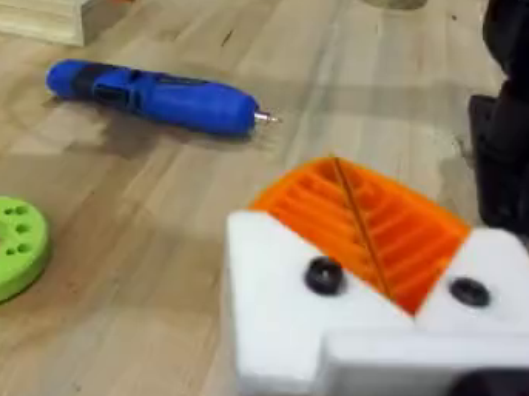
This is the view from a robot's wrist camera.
Q: the screwdriver, width
(a) 2.2 cm
(b) 4.2 cm
A: (b)
Q: What is the longest dimension of the screwdriver?
(a) 21.9 cm
(b) 14.7 cm
A: (a)
Q: What distance is the pale wooden slotted box from the camera at?
(a) 618.6 cm
(b) 66.5 cm
(c) 294.1 cm
(d) 139.9 cm
A: (b)
